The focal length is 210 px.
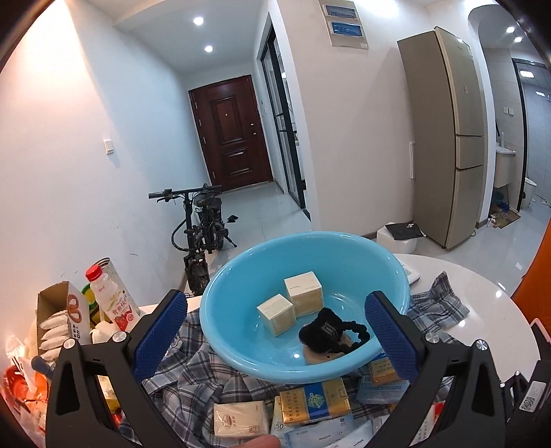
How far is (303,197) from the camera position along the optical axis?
2.602 meters

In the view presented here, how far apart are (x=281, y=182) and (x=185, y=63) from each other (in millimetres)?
2592

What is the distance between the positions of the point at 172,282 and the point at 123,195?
780mm

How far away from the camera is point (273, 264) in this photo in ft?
1.352

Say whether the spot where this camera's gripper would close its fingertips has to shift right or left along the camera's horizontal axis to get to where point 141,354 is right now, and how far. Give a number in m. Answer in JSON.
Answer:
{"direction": "left", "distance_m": 0.052}

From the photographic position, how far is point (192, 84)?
2.940 m

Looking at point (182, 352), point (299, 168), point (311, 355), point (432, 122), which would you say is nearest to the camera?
point (311, 355)

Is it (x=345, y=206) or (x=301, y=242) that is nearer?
(x=301, y=242)

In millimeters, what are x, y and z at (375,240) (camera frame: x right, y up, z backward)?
(905, -89, -1749)

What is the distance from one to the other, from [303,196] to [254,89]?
7.589ft

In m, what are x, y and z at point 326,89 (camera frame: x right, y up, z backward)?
(0.352, 0.954, -1.175)

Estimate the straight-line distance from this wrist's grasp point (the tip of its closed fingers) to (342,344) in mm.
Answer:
203

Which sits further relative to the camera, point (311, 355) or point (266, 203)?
point (266, 203)

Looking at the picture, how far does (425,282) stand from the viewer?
361 mm

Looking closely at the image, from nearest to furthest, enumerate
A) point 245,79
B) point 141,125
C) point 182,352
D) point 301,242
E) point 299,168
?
point 182,352 → point 301,242 → point 141,125 → point 299,168 → point 245,79

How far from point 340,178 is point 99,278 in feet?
4.955

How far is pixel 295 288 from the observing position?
0.365m

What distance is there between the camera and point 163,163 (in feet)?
5.766

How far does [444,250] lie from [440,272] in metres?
1.432

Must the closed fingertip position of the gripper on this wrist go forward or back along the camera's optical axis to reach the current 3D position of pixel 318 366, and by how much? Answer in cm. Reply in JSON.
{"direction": "forward", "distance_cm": 3.5}

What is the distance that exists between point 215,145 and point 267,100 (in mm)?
1353

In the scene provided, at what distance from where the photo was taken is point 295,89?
123.3cm

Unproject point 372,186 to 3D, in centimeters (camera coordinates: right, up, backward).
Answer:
(78.5, 35.0, -153.6)

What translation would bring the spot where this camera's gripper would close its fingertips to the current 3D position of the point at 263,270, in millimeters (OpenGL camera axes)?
(-21, -42, -273)

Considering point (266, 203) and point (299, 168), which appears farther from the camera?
point (266, 203)

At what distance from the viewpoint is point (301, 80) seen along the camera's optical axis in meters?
1.131

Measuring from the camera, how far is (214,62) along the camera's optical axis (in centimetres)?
259.2
